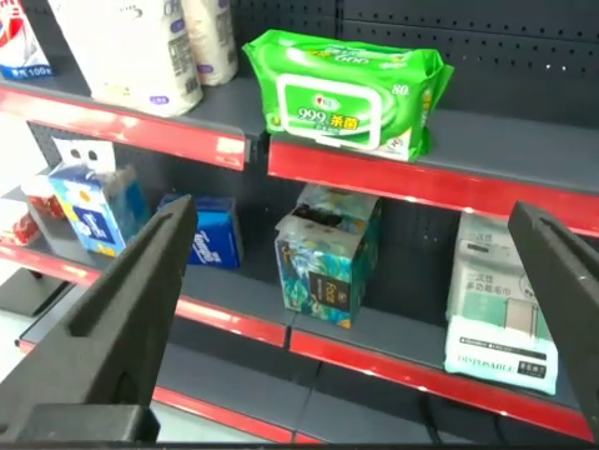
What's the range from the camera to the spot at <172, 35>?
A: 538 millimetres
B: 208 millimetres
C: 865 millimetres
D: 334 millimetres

A

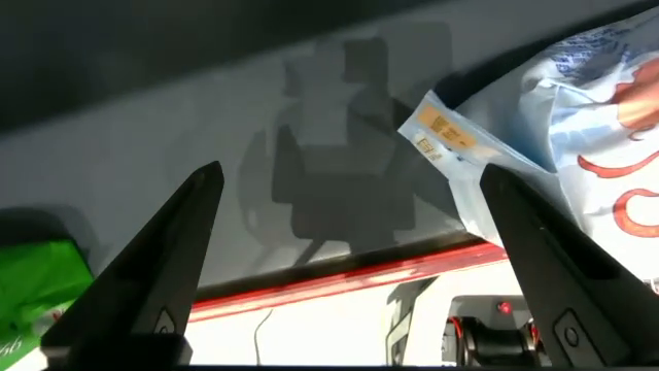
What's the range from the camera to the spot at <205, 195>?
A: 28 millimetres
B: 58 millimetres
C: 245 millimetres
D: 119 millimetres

D

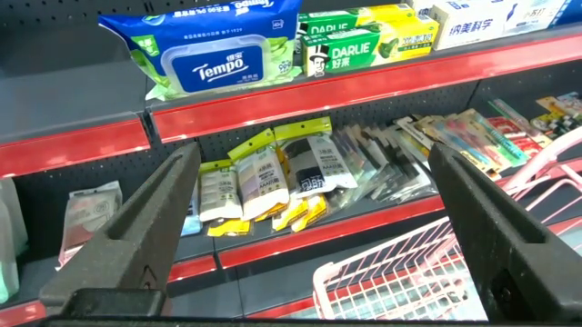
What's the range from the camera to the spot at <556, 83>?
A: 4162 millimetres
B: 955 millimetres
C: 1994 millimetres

B

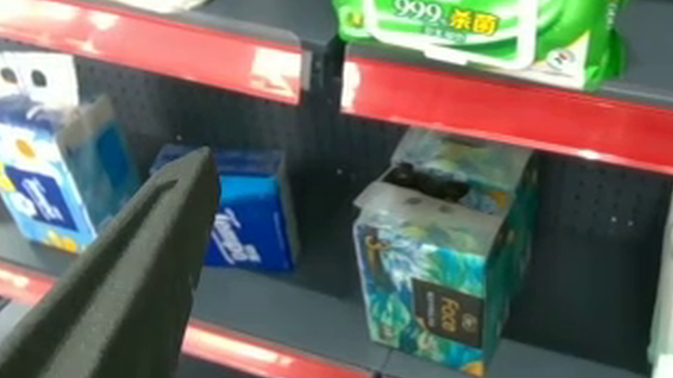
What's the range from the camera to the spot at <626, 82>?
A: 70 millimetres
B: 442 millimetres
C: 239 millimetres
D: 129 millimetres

B

